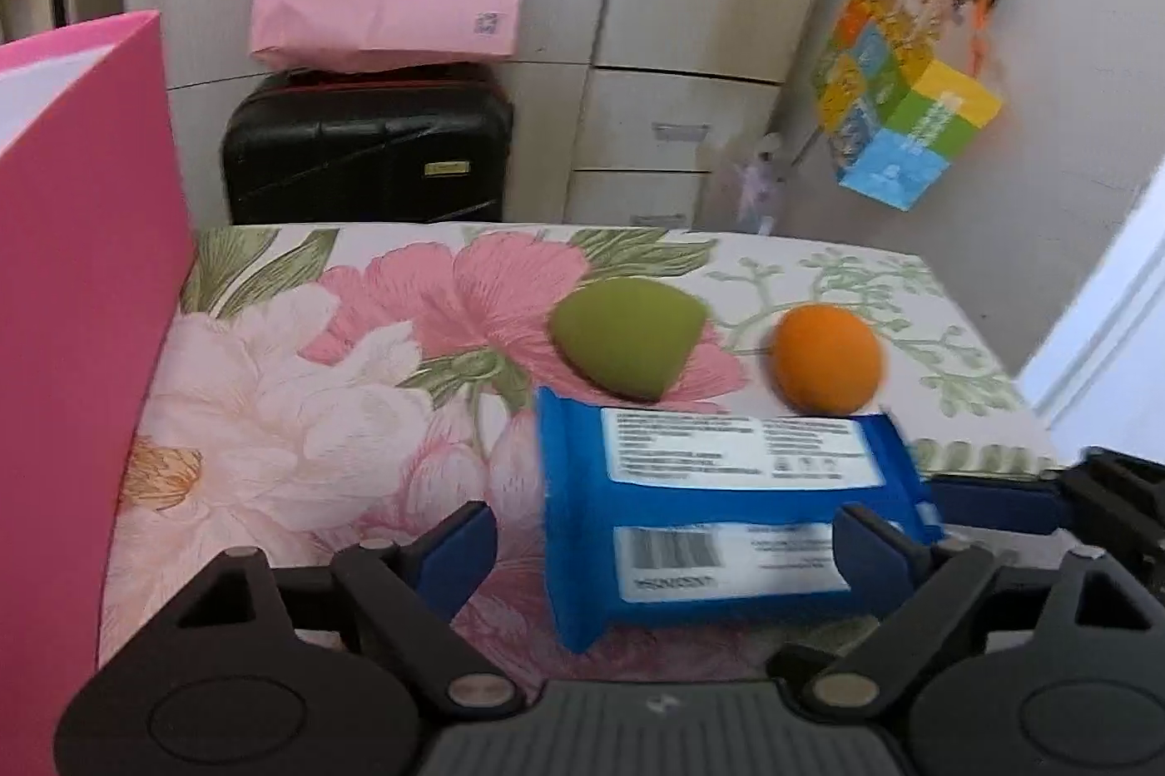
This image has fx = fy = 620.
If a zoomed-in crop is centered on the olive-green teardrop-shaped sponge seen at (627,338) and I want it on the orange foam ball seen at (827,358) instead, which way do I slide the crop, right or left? Right.
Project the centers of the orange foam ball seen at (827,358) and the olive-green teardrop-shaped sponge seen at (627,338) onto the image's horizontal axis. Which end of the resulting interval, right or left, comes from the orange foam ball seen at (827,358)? Right.
